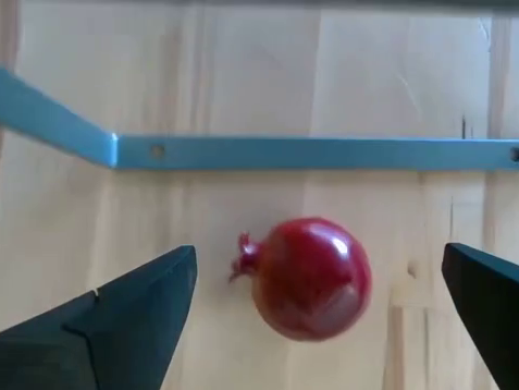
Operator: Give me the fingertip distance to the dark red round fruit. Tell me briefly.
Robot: The separation between the fingertips and the dark red round fruit measures 0.016 m.
